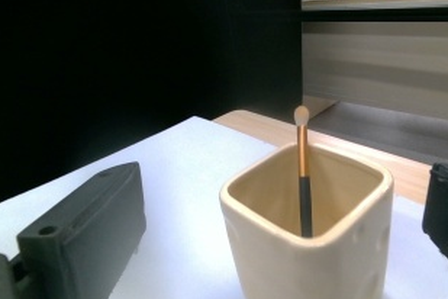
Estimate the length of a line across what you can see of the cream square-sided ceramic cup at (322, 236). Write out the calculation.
Actual span ≈ 9.5 cm
Opposite edges: (228, 236), (387, 236)
Apparent span = 387 - 228 = 159 px
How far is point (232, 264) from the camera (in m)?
0.281
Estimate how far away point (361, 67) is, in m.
1.469
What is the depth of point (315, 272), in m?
0.153
